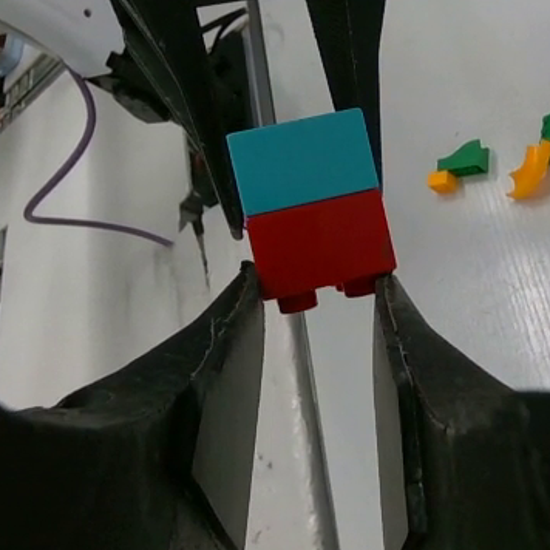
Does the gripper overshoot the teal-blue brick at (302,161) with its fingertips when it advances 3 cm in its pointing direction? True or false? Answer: True
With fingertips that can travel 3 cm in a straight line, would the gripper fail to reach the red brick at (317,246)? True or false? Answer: False
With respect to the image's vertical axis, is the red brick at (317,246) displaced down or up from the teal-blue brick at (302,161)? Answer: down
